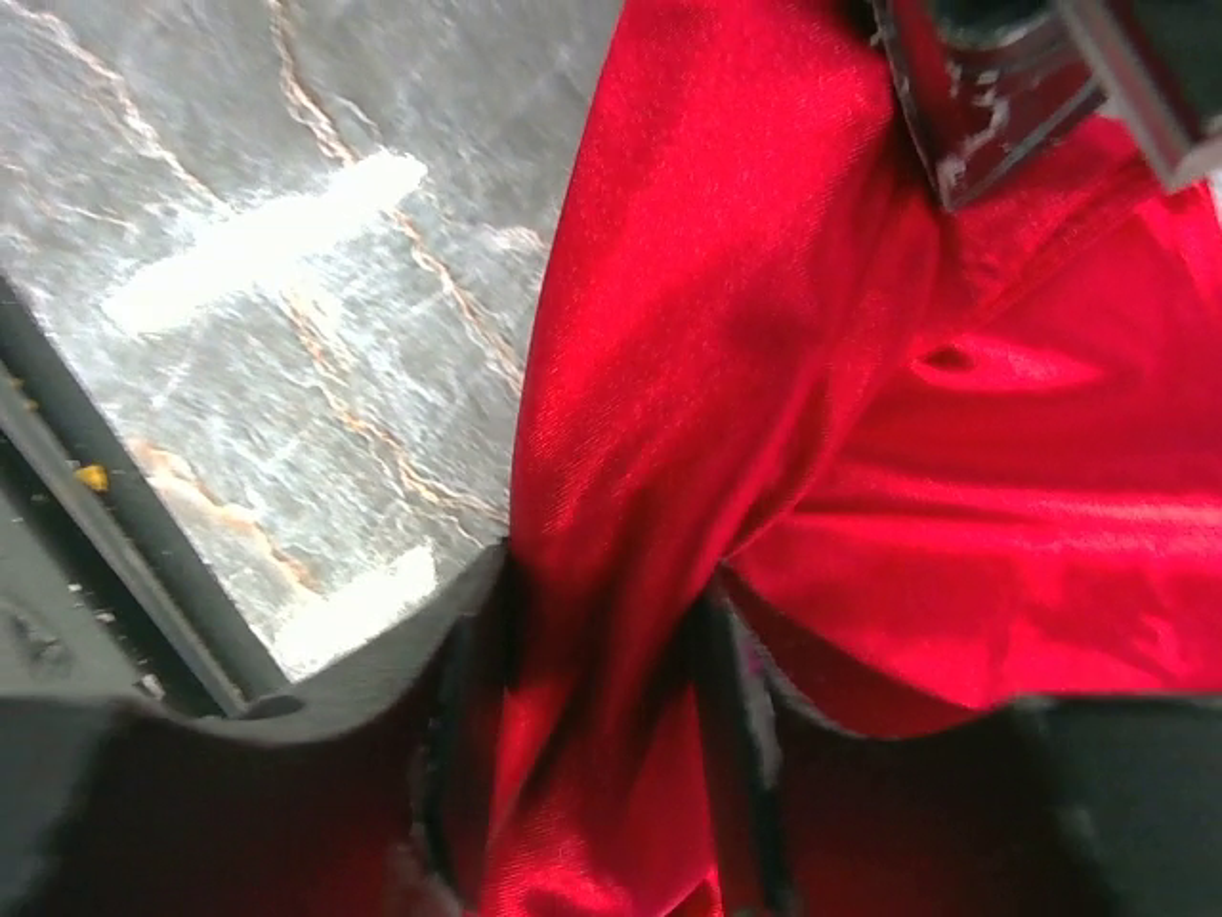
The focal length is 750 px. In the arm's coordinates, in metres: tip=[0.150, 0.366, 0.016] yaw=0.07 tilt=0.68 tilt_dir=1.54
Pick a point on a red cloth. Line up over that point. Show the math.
Red cloth: pixel (936, 425)
Where the gripper would land: (597, 564)
Error right in the picture ≈ 0.065 m
Error up in the picture ≈ 0.028 m
Picture right, in the arm's axes = (cos(yaw), sin(yaw)) = (cos(0.07), sin(0.07)) = (0.998, 0.070)
Picture up, in the arm's axes = (-sin(yaw), cos(yaw)) = (-0.070, 0.998)
Move = error right × picture right + error up × picture up = 0.065 × (0.998, 0.070) + 0.028 × (-0.070, 0.998) = (0.063, 0.032) m
Goal = tip + move = (0.150, 0.366) + (0.063, 0.032) = (0.213, 0.398) m
Distance to move = √(0.063² + 0.032²) = 0.071 m
Lined up already (within 0.02 m)? 0.071 ≥ 0.02, so no
